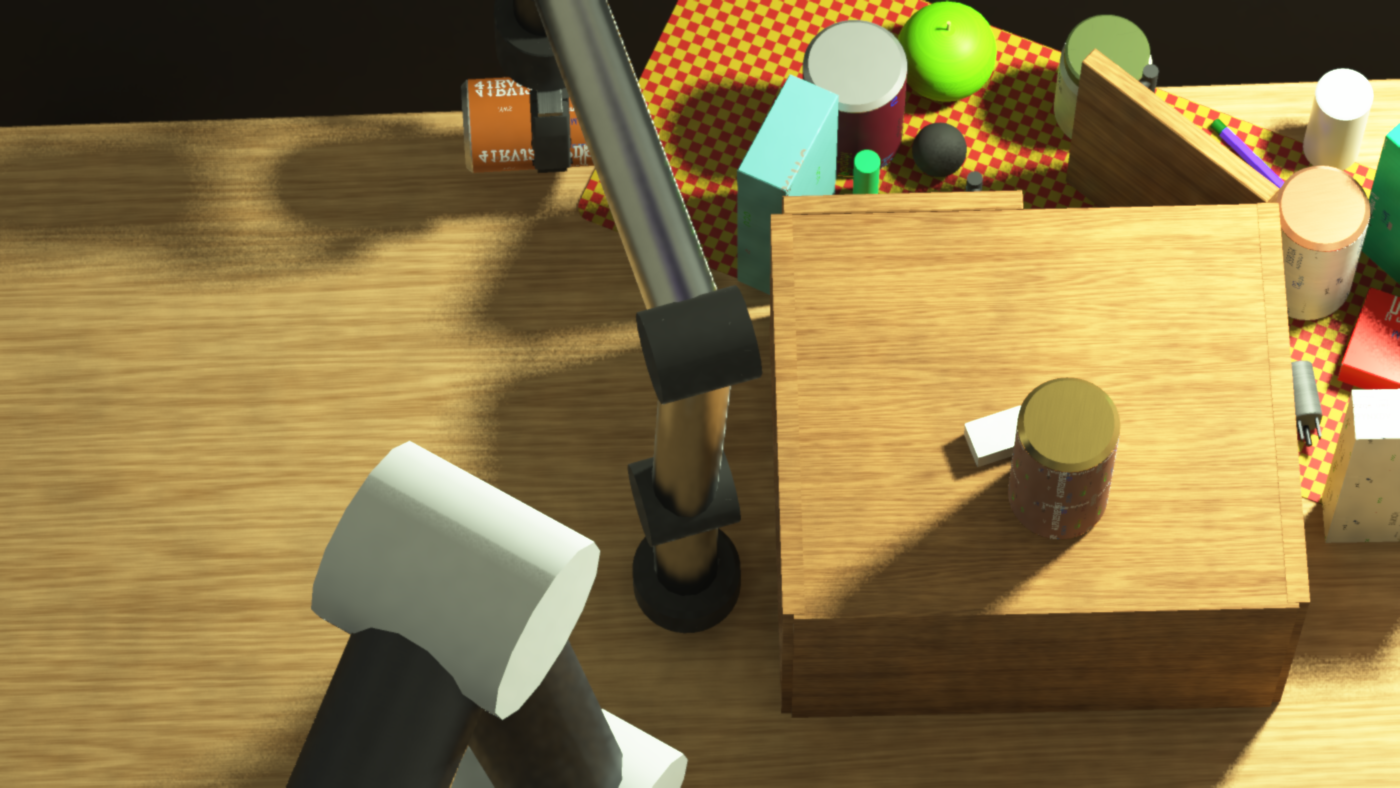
**Question:** Distance of the point at (887,70) from the lens in cm? Leave out the unit.
**Answer:** 336

**Question:** At what distance from the camera does the cylinder seen at (1337,119) appear in cm? Leave out the unit.
**Answer:** 337

**Question:** I'd like to know the distance between the point at (1132,697) and the charger seen at (1306,400). In cm, please. Leave out the unit.
**Answer:** 25

**Question:** Quick one: depth of the point at (954,485) in cm? Leave out the unit.
**Answer:** 314

